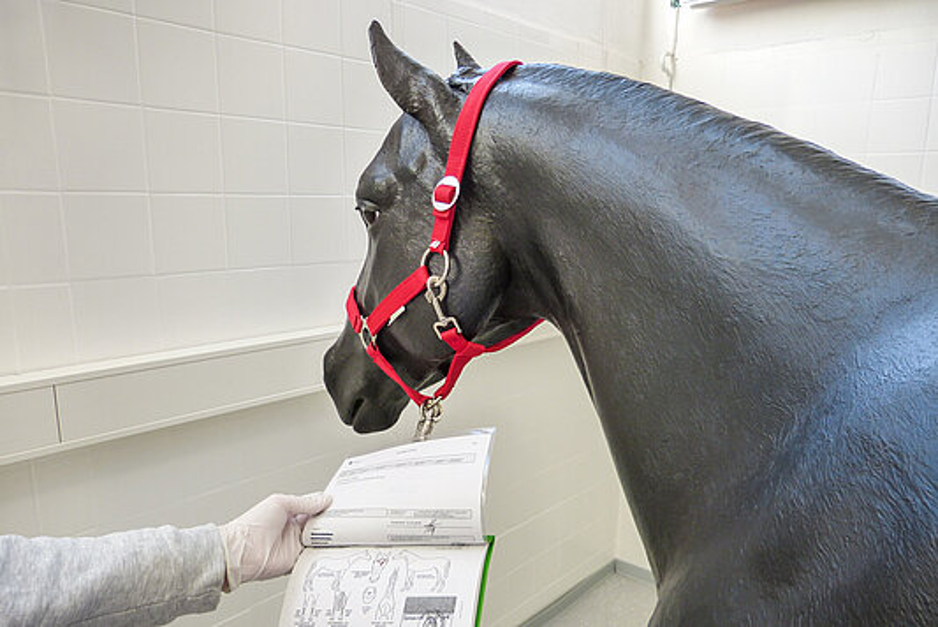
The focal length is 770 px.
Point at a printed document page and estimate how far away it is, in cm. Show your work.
Location: (409, 495)
Edges: (305, 527), (486, 472)
Span in the image = √((486 − 305)² + (527 − 472)²) = 189 px
True span ≈ 18.5 cm
Distance from the camera = focal length × true span / span in the image = 770 × 18.5 / 189 = 75.4 cm
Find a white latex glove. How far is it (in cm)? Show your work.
Location: (268, 538)
Edges: (224, 587), (319, 492)
Span in the image = √((319 − 224)² + (587 − 492)²) = 134 px
True span ≈ 14.4 cm
Distance from the camera = focal length × true span / span in the image = 770 × 14.4 / 134 = 82.7 cm
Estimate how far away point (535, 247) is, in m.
0.665
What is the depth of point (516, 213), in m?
0.666
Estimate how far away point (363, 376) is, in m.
0.890
